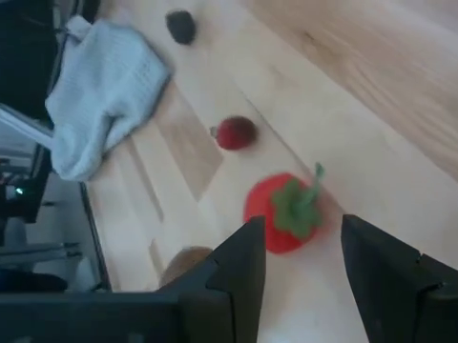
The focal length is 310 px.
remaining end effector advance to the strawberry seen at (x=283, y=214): 0.025 meters
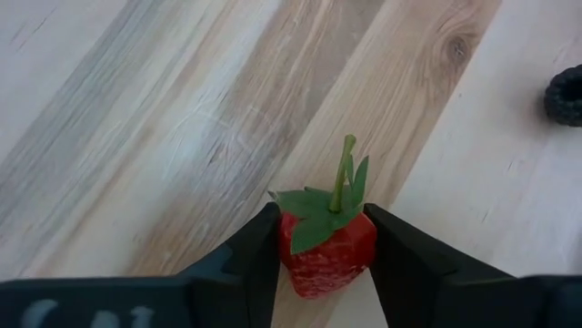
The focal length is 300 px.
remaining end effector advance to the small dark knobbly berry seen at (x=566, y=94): 0.019 meters
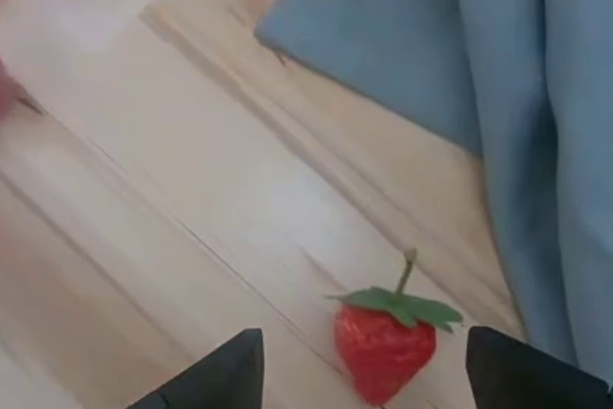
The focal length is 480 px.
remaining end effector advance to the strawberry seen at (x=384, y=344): 0.027 meters
